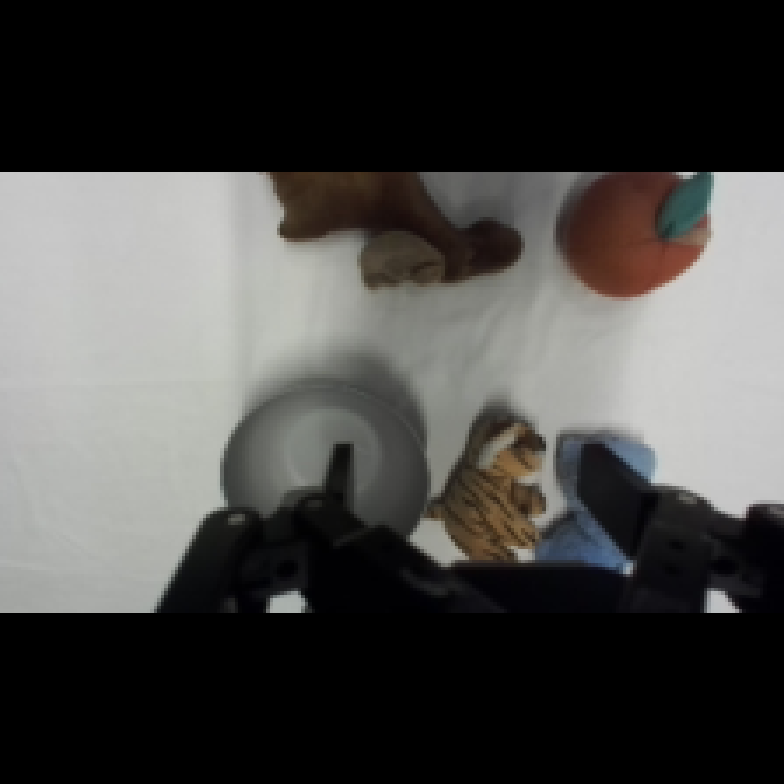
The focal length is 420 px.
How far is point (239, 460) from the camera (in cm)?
38.8
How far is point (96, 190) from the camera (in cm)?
34.8
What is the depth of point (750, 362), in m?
0.39
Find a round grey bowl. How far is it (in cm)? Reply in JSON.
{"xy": [288, 446], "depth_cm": 40.7}
